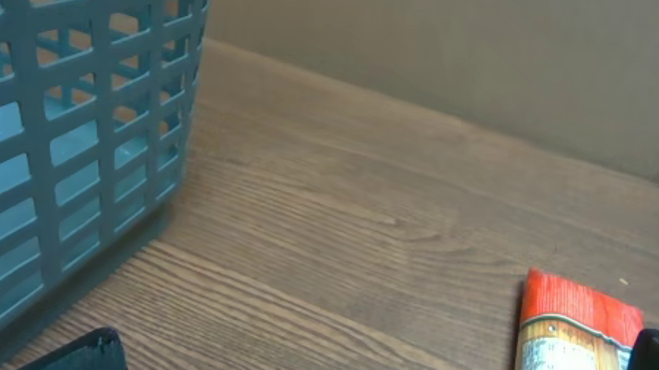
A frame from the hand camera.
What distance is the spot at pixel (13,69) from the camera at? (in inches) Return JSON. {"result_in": 7.0}
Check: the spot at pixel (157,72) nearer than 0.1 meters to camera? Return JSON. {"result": false}
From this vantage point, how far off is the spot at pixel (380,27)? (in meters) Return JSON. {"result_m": 0.594}
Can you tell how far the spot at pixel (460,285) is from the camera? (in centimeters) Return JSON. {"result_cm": 35.3}
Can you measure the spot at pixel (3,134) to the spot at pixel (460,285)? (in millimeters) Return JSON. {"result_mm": 291}
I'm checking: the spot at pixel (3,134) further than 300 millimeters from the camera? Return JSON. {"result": false}
